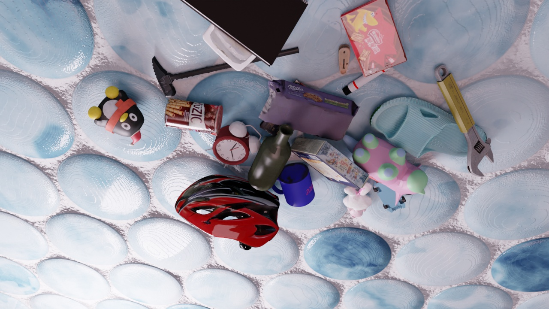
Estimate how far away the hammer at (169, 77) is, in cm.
85.1
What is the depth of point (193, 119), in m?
0.877
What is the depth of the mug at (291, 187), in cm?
101.8
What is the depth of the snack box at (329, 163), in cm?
92.2
